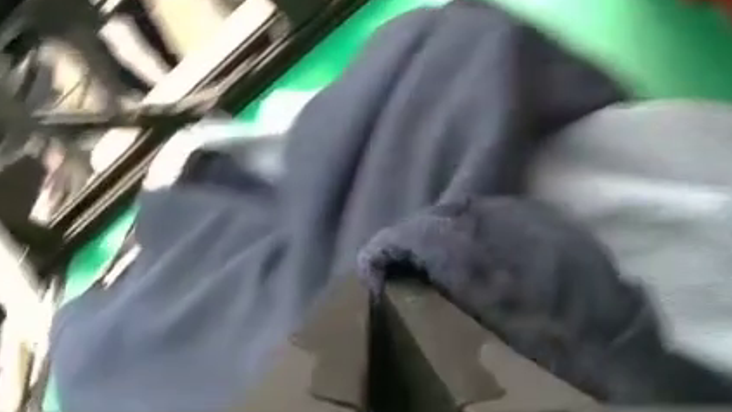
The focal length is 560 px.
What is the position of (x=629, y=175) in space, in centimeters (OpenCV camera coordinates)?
(7.8, -0.9, 17.6)

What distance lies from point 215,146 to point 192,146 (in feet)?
0.048

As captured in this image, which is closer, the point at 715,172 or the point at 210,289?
the point at 715,172

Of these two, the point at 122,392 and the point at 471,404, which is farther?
the point at 122,392

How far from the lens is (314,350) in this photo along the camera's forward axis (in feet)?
0.227

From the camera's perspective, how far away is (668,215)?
0.166 metres

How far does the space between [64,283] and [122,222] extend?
8.7cm

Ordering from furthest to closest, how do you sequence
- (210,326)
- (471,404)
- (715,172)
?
(210,326)
(715,172)
(471,404)

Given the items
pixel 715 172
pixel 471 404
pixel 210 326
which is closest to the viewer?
pixel 471 404

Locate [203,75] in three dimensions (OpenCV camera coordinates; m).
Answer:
(-0.153, -0.123, 0.519)

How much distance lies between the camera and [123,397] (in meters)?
0.250

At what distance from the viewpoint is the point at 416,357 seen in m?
0.076

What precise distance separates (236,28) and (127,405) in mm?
379

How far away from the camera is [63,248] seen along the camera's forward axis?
55.0cm

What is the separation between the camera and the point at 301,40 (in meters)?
0.479

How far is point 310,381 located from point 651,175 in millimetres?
146

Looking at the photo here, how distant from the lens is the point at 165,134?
0.532 m

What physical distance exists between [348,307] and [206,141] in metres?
0.254

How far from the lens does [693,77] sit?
0.872 ft

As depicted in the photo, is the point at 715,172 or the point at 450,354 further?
the point at 715,172

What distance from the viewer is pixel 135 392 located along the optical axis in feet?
0.816

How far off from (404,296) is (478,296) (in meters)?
0.013

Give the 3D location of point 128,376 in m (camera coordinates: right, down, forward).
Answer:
(-0.110, 0.079, 0.254)
